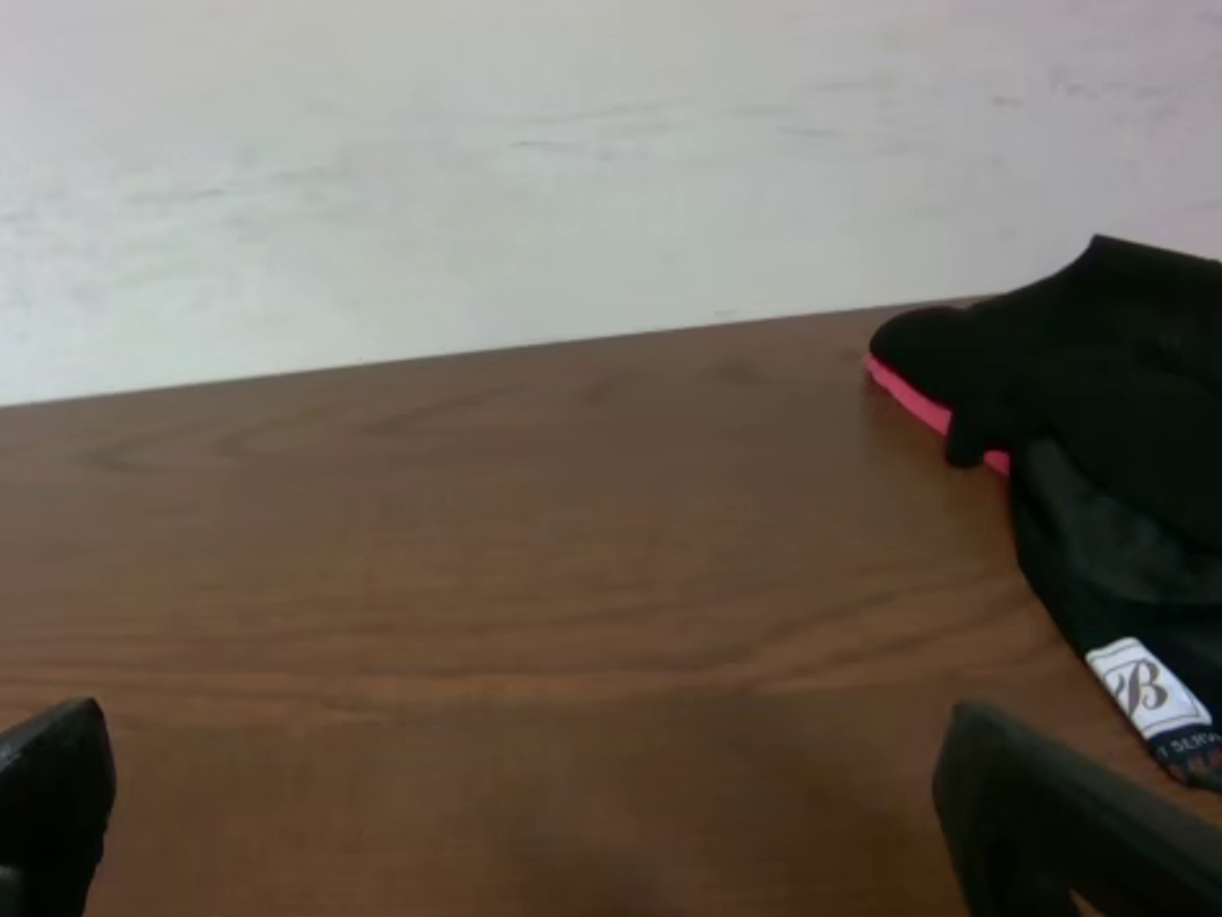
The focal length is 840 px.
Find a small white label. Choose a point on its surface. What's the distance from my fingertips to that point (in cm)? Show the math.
Where the fingertips would meet: at (518, 771), depth ≈ 9.5 cm
Small white label: at (1153, 695), depth ≈ 27.7 cm
Ahead = object depth - fingertip depth = 27.7 - 9.5 = 18.2 cm
Right of the fingertips ≈ 21.1 cm
Down from the fingertips ≈ 4.3 cm
Total distance = sqrt(ahead^2 + right^2 + down^2) = sqrt(18.2^2 + 21.1^2 + 4.3^2) = 28.2 cm
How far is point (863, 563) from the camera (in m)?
0.364
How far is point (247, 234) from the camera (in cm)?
56.7
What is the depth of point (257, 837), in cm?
28.6
